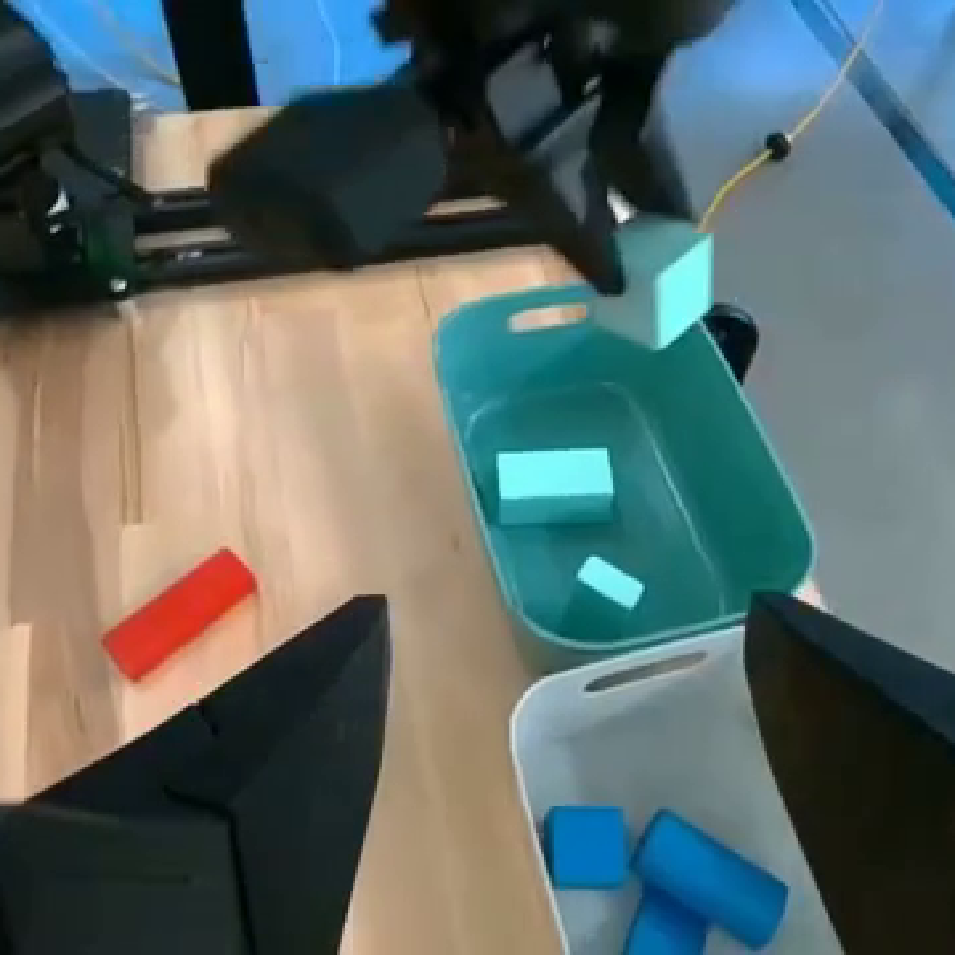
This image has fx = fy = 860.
(1) Would pushing the red block at (x=171, y=622) away from the blue block at (x=582, y=826) send it rightward in this image?
Solution: No.
(2) Is the right half of the image free of the red block at (x=171, y=622)?
Solution: Yes.
